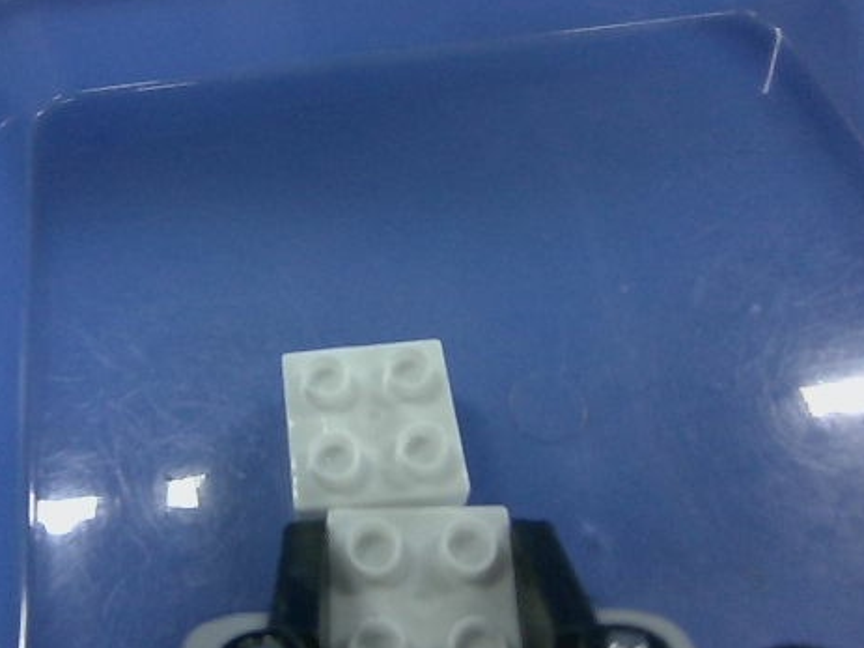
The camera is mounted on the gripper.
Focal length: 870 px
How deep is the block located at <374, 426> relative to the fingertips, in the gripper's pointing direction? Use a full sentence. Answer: The forward distance from the fingertips along the tool axis to the block located at <374, 426> is 0.2 inches.
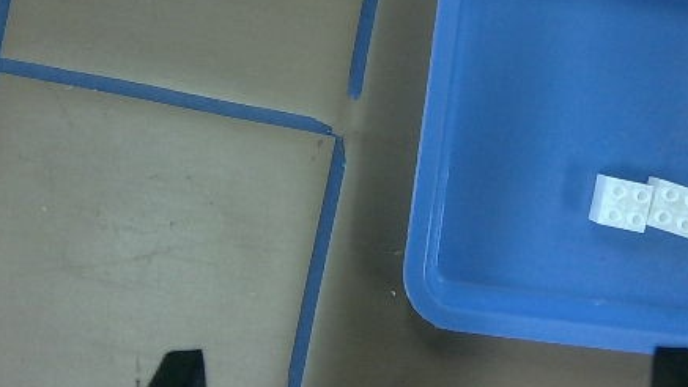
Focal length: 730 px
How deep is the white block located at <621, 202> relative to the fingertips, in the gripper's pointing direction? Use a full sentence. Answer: The forward distance from the fingertips along the tool axis to the white block located at <621, 202> is 12.5 inches.
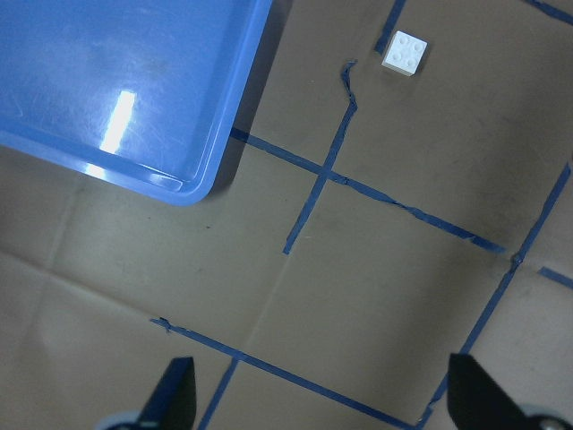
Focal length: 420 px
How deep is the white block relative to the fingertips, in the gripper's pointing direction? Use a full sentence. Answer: The forward distance from the fingertips along the tool axis to the white block is 10.7 inches.
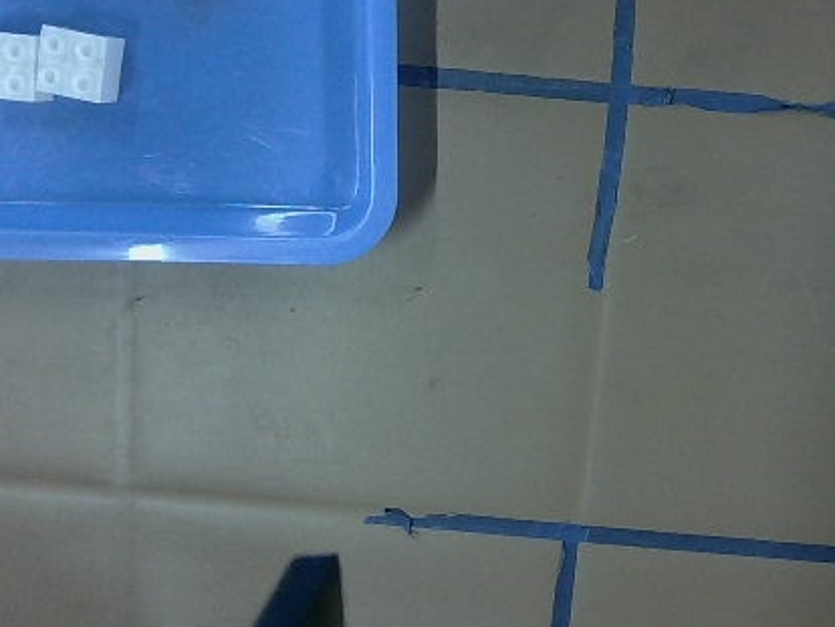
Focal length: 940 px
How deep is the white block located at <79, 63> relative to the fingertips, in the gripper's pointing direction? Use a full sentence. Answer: The forward distance from the fingertips along the tool axis to the white block located at <79, 63> is 11.9 inches.
